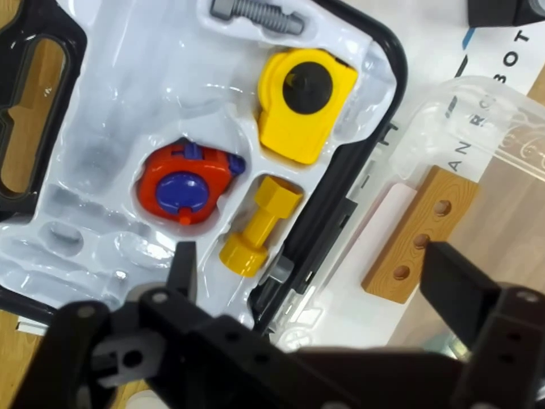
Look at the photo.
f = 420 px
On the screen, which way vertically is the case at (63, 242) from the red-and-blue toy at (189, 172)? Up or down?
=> Down
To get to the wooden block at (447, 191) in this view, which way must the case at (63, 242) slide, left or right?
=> Right
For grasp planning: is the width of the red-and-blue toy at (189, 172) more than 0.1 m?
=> Nope
